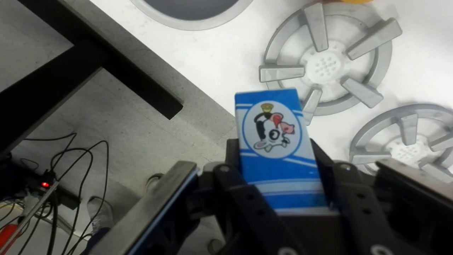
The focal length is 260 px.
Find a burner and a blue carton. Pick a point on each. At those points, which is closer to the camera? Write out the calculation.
Burner: at (320, 41), depth ≈ 25.9 cm
Blue carton: at (280, 147), depth ≈ 13.9 cm
Compare the depths: 13.9 < 25.9
Closer: blue carton
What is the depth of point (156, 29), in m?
0.287
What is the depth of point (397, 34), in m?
0.243
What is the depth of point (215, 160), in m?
1.048
